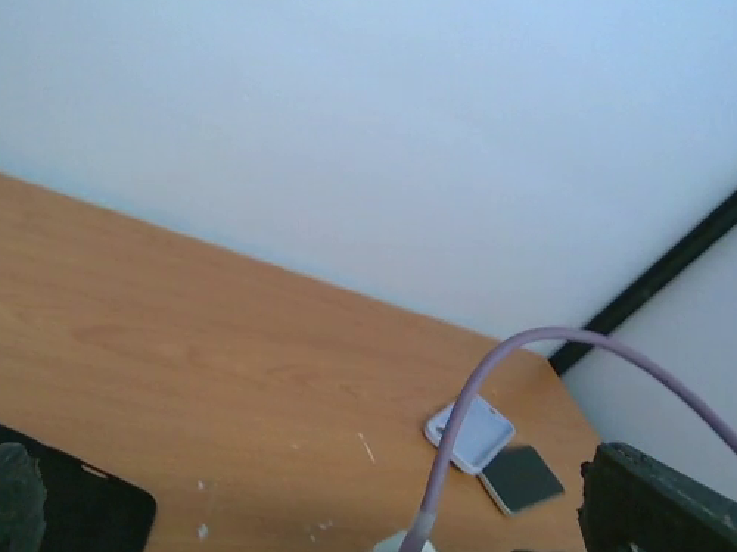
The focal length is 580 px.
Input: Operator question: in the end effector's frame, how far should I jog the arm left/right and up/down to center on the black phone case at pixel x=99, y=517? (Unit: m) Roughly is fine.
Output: Left by 0.15 m; down by 0.25 m
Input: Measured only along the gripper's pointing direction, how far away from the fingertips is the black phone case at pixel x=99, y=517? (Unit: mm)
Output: Around 215 mm
